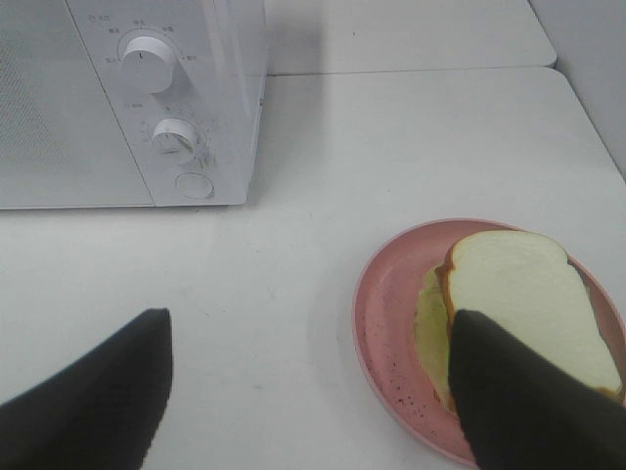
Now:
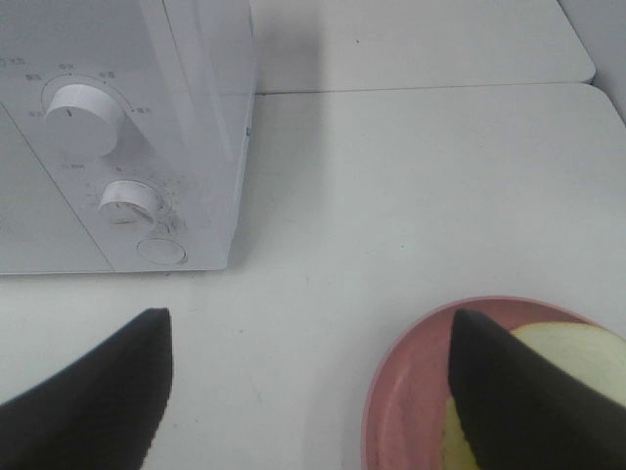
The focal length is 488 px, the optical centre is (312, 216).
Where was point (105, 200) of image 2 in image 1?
[157, 132]
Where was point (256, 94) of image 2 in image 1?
[267, 75]
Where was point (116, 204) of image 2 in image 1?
[166, 134]
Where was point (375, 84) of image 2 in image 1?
[368, 67]
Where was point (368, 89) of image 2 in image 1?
[362, 71]
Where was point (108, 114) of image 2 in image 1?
[166, 57]
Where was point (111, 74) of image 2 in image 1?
[171, 28]
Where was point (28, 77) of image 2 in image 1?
[111, 30]
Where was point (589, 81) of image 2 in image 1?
[551, 66]
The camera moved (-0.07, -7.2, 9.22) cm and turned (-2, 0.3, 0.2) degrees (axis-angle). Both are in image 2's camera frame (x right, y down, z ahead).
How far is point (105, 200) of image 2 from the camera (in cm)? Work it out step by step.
Match in image 1: (157, 132)
Lens distortion: small
Corrected for the turn = (157, 132) rotated by (2, -0.3, -0.2) degrees = (153, 115)
Disparity in y = 115 - 200 = -85 px
Pixels from centre = 115 - 216 = -101 px
Depth = (focal length * move down - pixels from centre * move ahead) / disparity = (488 * (-7.2) - (-101) * 9.22) / (-85) = (-3513.6 - (-931.22)) / (-85) = -2582.38 / (-85) = 30.4 cm
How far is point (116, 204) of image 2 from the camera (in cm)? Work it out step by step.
Match in image 1: (166, 134)
Lens distortion: small
Corrected for the turn = (166, 134) rotated by (2, -0.3, -0.2) degrees = (162, 117)
Disparity in y = 117 - 204 = -87 px
Pixels from centre = 117 - 216 = -99 px
Depth = (focal length * move down - pixels from centre * move ahead) / disparity = (488 * (-7.2) - (-99) * 9.22) / (-87) = (-3513.6 - (-912.78)) / (-87) = -2600.82 / (-87) = 29.9 cm
